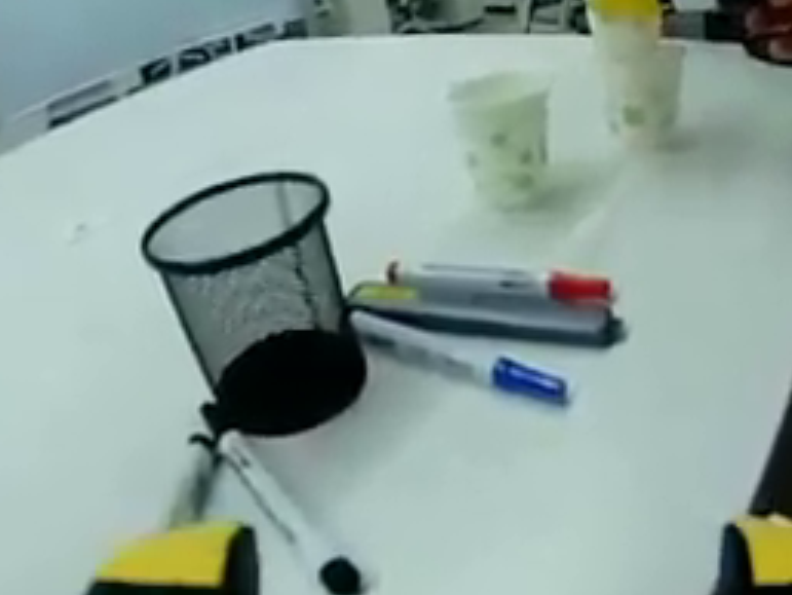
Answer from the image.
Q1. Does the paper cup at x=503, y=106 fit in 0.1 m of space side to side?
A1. Yes

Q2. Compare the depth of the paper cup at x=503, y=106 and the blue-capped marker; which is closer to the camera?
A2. The blue-capped marker

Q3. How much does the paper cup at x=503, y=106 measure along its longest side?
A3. 0.098 m

